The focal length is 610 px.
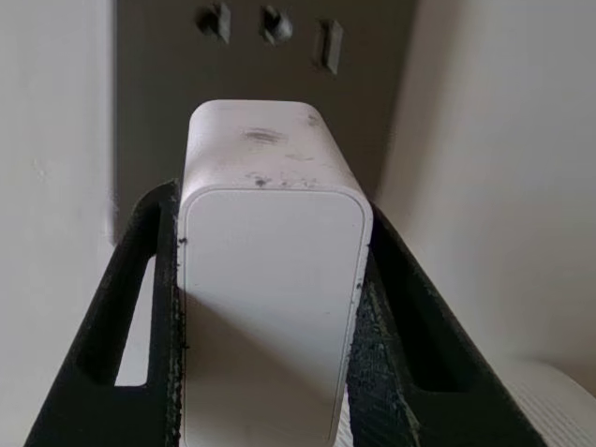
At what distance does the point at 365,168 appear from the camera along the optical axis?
0.191 metres

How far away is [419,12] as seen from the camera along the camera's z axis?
7.19 inches

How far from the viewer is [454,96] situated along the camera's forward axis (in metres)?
0.199

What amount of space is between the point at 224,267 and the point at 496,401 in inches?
1.67

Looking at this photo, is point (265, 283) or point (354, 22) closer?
point (265, 283)

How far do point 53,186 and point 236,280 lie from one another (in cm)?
9.6

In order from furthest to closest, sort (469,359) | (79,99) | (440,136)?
(440,136)
(79,99)
(469,359)

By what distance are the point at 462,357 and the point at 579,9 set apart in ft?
0.495

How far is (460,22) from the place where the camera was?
189mm

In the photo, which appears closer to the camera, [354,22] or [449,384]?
[449,384]

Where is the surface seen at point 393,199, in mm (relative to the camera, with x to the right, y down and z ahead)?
(30, -8, 210)

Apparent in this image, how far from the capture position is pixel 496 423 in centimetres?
8.0

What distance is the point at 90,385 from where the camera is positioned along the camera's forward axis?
7.8 centimetres

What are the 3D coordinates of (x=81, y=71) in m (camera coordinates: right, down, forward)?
(-0.058, -0.041, 0.158)

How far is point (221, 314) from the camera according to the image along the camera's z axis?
0.100 meters

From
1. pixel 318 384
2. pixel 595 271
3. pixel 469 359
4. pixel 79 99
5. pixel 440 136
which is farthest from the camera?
pixel 595 271

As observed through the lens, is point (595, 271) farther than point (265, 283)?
Yes

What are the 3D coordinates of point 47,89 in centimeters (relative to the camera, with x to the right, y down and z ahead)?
(-6.8, -3.6, 15.7)

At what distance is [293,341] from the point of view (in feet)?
0.343

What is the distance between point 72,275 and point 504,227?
0.495ft

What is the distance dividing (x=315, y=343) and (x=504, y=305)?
0.161 meters

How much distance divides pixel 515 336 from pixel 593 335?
3.7 centimetres

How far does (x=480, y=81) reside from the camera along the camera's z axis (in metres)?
0.200
